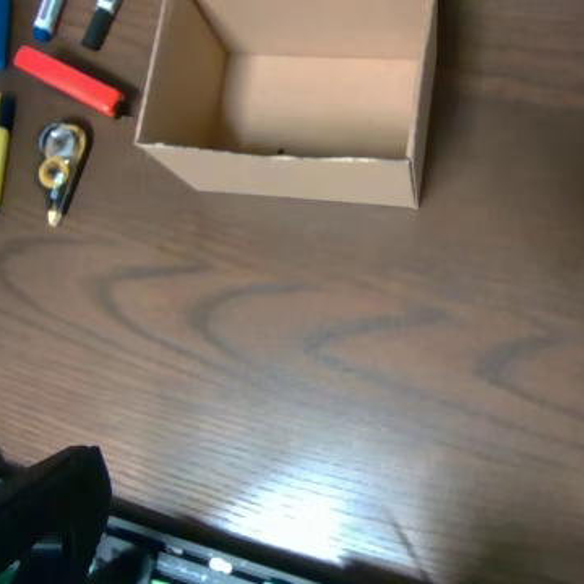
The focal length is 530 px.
Measured sideways from the fingers, the position of the box at pixel column 287, row 94 is 5.7 cm to the left.
The depth at the box at pixel column 287, row 94 is 45.4 cm.
